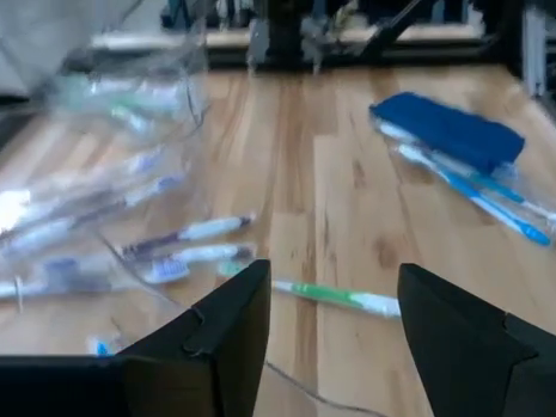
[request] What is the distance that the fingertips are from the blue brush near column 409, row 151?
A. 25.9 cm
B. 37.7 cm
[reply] B.
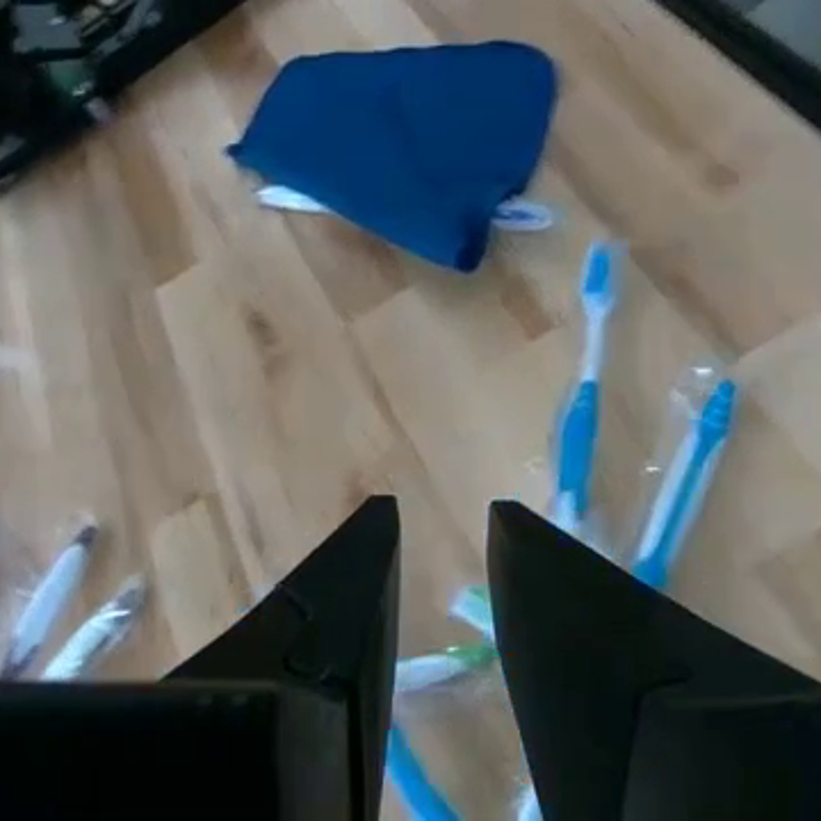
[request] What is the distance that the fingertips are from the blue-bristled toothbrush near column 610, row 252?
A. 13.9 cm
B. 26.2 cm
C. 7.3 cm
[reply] B.
